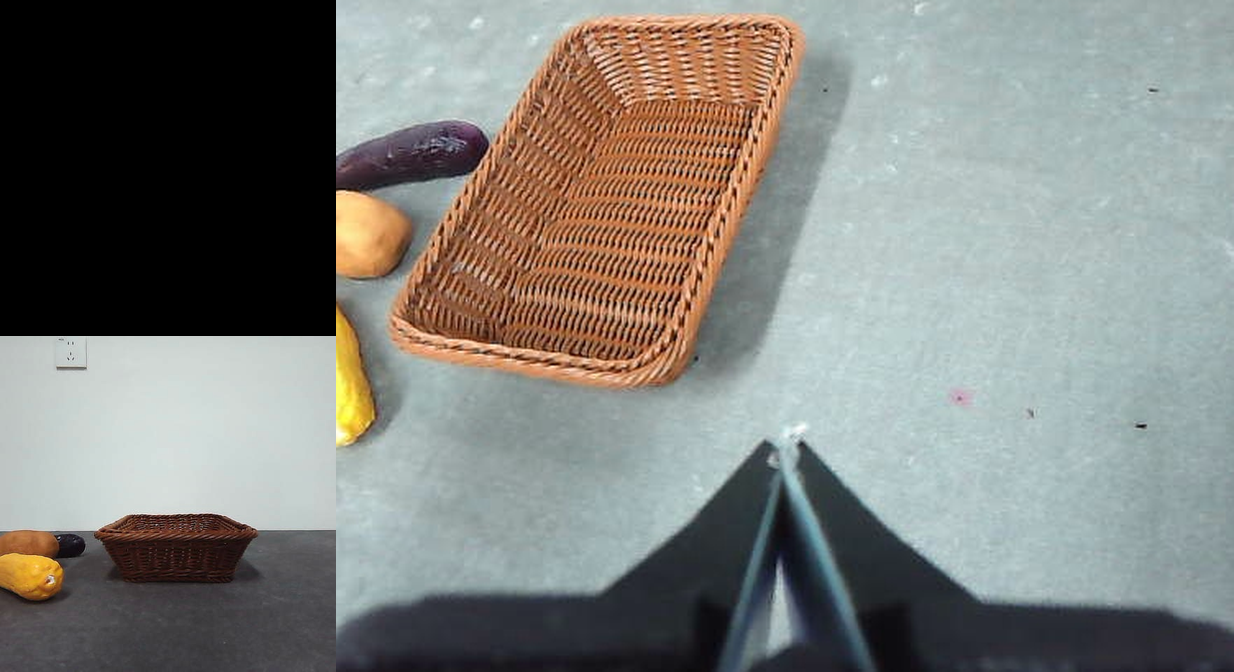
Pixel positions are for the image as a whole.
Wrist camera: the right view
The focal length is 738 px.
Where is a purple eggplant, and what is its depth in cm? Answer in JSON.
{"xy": [399, 156], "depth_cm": 56.7}
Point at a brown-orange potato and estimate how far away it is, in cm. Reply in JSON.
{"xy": [351, 235], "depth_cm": 50.6}
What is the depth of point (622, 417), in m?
0.436
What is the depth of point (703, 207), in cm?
50.0
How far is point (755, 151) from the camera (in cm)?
44.8
